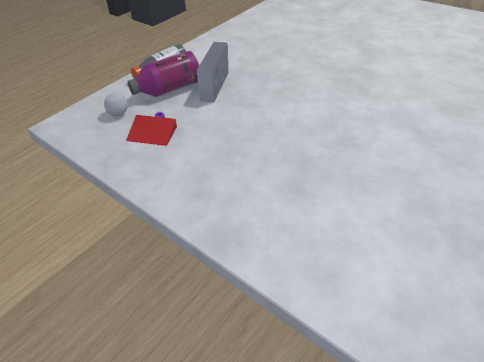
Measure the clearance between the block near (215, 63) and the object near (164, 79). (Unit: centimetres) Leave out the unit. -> 1.1
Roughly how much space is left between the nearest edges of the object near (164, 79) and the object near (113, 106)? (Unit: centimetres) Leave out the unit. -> 2.1
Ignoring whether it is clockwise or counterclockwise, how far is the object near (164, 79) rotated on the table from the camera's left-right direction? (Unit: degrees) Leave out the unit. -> 34
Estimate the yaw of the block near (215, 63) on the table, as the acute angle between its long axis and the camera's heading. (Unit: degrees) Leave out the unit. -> 13
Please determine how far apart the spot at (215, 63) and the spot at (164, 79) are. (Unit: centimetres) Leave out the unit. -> 10.7
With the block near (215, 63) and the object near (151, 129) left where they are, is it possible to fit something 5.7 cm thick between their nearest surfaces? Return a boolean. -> true
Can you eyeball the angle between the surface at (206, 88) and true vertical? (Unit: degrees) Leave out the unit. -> 0
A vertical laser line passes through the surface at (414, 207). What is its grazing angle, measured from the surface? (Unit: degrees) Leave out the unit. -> 90
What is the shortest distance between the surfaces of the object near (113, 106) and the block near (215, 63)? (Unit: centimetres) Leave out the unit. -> 14.3
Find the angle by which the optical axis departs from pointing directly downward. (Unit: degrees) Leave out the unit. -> 45
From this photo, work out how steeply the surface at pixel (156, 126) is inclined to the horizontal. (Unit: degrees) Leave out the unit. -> 18
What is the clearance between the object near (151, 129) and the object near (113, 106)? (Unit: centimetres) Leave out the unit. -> 3.2
